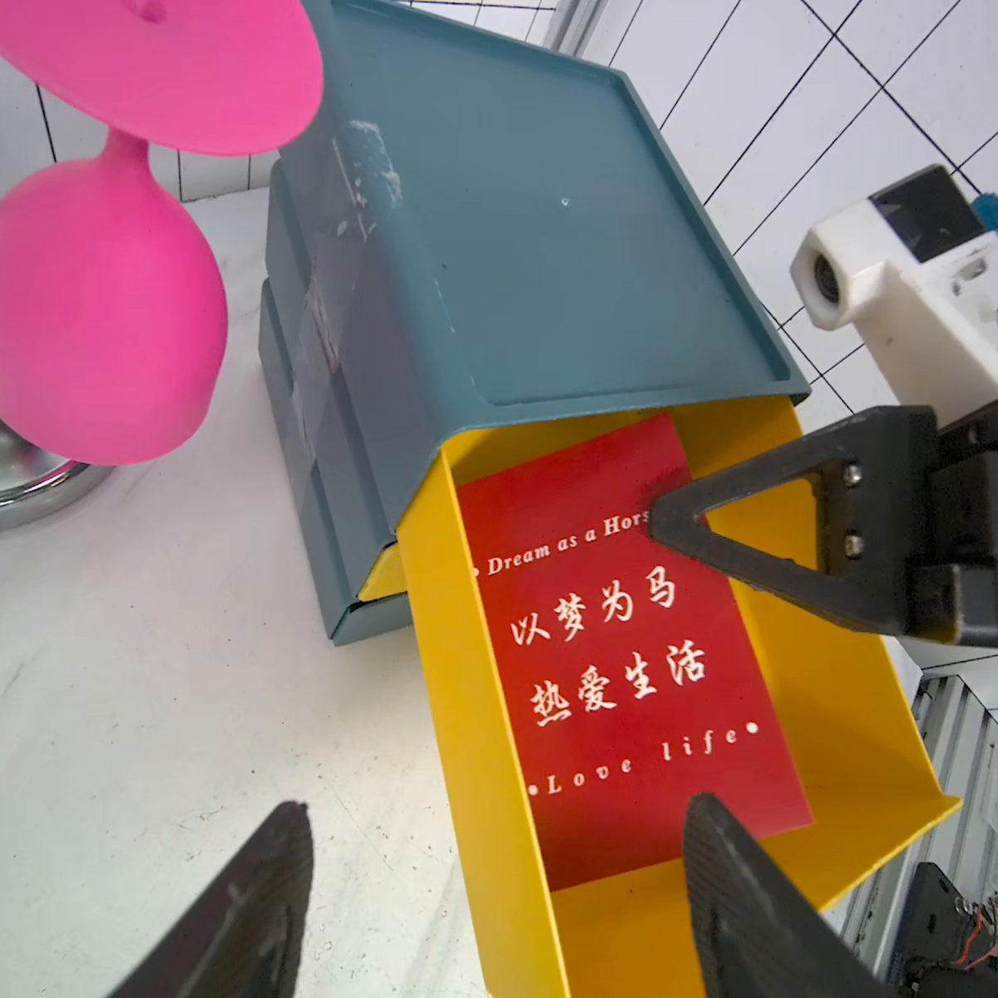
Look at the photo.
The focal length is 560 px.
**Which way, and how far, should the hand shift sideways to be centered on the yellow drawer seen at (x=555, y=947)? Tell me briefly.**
18 millimeters to the right, approximately.

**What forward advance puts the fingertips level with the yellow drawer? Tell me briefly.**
Roughly 13 millimeters.

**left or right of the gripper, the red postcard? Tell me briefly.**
Right, judging by the image.

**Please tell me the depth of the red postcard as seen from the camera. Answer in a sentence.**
That's 198 millimeters.

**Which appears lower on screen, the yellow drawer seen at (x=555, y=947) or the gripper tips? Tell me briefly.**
In the picture, the yellow drawer seen at (x=555, y=947) appears lower than the gripper tips.

